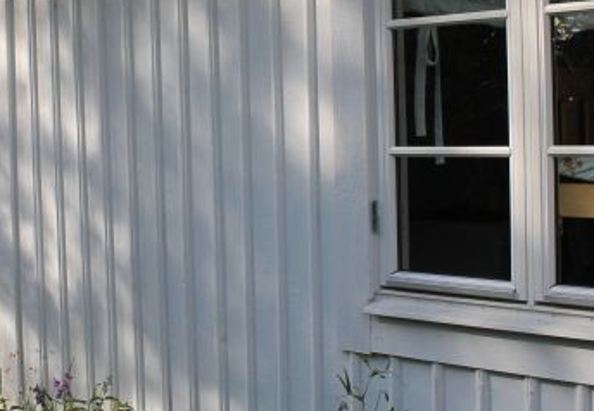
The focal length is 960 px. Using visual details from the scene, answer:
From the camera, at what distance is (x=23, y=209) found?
497 centimetres

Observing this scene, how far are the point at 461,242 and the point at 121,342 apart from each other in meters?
1.86

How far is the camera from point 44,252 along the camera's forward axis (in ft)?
16.0

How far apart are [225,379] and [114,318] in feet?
2.43

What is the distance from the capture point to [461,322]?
3.33 meters

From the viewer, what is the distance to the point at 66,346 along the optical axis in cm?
480

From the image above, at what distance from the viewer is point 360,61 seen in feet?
11.5

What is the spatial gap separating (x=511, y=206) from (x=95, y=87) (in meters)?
2.18

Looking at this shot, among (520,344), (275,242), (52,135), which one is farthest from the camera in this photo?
(52,135)

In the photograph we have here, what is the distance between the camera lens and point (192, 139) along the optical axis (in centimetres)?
413

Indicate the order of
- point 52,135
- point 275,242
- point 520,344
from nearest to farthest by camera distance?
1. point 520,344
2. point 275,242
3. point 52,135

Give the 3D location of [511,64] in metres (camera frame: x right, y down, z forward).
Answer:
(0.70, -0.46, 3.19)

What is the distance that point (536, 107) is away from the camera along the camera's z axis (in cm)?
315

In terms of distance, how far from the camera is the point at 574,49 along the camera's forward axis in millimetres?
3115

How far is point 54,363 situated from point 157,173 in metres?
1.27

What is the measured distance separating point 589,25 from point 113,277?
2.48 m

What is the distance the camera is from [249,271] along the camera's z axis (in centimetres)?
397

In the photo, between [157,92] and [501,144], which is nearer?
[501,144]

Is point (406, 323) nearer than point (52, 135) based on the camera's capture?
Yes

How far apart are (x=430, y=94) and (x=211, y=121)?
1025mm

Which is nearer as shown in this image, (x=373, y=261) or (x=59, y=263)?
(x=373, y=261)

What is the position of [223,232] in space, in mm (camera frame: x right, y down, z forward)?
(-310, 112, 4059)

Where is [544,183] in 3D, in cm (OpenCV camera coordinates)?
(79, -7, 317)
